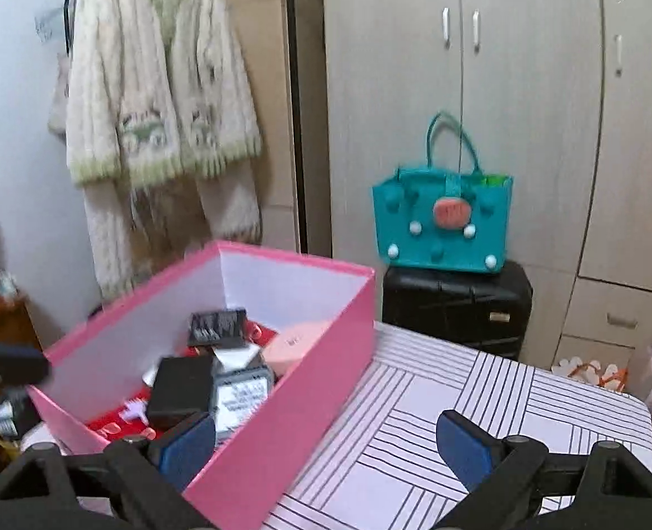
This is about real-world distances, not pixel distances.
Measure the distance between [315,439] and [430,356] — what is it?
0.181 metres

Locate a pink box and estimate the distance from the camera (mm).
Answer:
(307, 384), 295 mm

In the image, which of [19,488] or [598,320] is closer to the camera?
[19,488]

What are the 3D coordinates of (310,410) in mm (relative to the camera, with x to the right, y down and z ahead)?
(-12, 112, 310)

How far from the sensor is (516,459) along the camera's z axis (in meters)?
0.075

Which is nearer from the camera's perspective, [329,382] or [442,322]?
[329,382]

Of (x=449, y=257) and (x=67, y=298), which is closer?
(x=449, y=257)

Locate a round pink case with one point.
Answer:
(296, 348)

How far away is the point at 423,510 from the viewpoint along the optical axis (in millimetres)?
273

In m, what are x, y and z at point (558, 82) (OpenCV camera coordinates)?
(0.531, -0.445, 0.798)

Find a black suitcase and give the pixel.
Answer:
(458, 306)

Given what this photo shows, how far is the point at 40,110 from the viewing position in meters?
1.133

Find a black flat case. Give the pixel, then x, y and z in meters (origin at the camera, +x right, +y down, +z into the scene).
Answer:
(178, 390), at (-0.134, 0.110, 0.348)

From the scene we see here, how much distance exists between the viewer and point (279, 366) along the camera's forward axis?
1.252 feet

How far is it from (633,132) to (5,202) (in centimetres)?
184.3

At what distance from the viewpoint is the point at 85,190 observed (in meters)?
0.912

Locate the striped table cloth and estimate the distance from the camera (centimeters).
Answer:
(430, 394), 39.6 centimeters

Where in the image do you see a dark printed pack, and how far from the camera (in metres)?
[217, 327], 0.428 metres

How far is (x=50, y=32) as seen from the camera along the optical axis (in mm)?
999

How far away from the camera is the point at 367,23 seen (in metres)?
0.916

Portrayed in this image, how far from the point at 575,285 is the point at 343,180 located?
682 mm

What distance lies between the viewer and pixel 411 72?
932 millimetres

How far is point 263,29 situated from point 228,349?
40.03 inches
